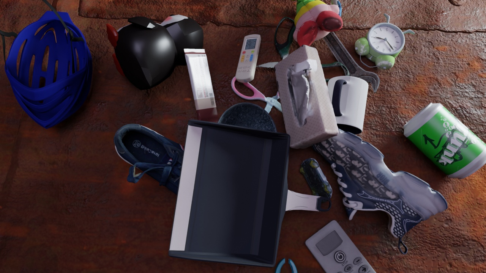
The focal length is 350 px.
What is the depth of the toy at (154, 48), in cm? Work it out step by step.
Edges: (108, 39), (203, 39)
True span parallel to the image plane ≈ 19.6 cm
Span in the image = 203 - 108 = 95 px
Distance = focal length * true span / span in the image = 350 * 19.6 / 95 = 72.2 cm
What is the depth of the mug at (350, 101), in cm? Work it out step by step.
Edges: (347, 75), (347, 131)
True span parallel to the image plane ≈ 11.0 cm
Span in the image = 131 - 75 = 56 px
Distance = focal length * true span / span in the image = 350 * 11.0 / 56 = 68.8 cm
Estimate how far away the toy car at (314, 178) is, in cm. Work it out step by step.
Edges: (307, 158), (329, 199)
True span parallel to the image plane ≈ 9.0 cm
Span in the image = sqrt((329 - 307)^2 + (199 - 158)^2) = 47 px
Distance = focal length * true span / span in the image = 350 * 9.0 / 47 = 67.0 cm
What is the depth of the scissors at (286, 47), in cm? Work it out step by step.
Edges: (258, 65), (349, 74)
True span parallel to the image plane ≈ 20.0 cm
Span in the image = sqrt((349 - 258)^2 + (74 - 65)^2) = 91 px
Distance = focal length * true span / span in the image = 350 * 20.0 / 91 = 76.9 cm
